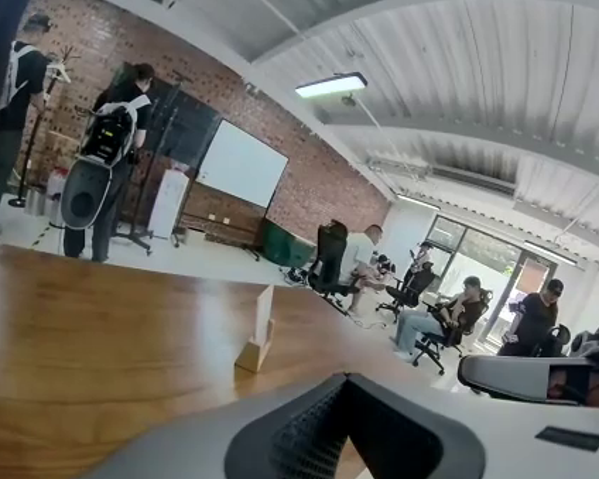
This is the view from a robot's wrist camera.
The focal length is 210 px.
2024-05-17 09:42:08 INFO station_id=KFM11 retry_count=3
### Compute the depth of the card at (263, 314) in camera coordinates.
0.37 m

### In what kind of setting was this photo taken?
An indoor office or workshop space

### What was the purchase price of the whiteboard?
Cannot be determined from the photo

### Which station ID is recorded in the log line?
The recorded station ID is KFM11.

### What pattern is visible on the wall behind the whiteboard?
Brick

